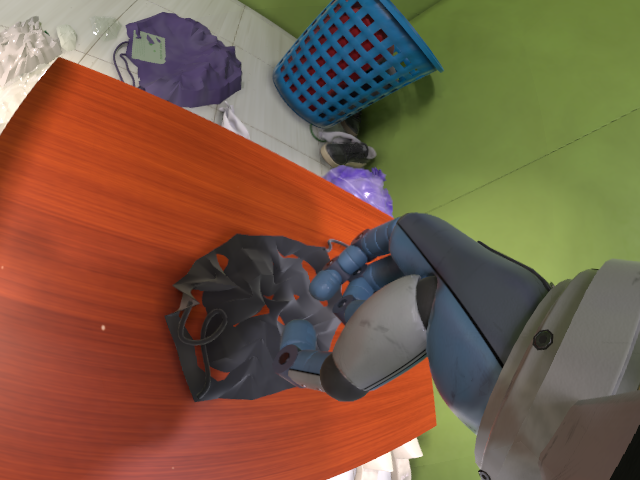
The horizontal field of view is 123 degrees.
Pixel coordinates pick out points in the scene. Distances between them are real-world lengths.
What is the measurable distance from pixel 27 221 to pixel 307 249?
0.685ft

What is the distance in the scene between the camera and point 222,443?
14.1 centimetres

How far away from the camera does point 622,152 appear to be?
492 mm

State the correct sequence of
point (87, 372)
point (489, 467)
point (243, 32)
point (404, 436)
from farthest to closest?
1. point (243, 32)
2. point (404, 436)
3. point (87, 372)
4. point (489, 467)

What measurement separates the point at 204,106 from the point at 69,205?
682mm

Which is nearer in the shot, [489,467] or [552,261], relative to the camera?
[489,467]

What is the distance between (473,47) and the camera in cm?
91.8

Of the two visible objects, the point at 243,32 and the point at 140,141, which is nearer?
the point at 140,141

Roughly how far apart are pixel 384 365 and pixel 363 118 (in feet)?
4.485

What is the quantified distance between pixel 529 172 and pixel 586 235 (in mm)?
255

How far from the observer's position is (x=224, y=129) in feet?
0.779

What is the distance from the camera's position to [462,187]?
2.868 ft

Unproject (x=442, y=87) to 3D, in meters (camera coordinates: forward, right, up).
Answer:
(1.003, 0.484, 0.603)

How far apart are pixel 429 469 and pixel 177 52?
146.5 cm

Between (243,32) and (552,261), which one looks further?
(243,32)

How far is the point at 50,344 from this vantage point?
97 millimetres

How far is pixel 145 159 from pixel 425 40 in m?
1.421

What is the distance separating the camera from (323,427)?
0.644ft

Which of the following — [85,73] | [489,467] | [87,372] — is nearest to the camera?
[489,467]

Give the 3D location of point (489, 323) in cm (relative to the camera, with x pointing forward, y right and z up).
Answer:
(5.5, 3.6, -1.8)

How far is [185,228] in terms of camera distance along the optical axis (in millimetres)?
181

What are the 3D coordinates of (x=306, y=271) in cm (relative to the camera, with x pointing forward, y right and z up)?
(24.7, -1.1, -2.6)

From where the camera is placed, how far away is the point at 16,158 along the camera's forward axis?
104mm
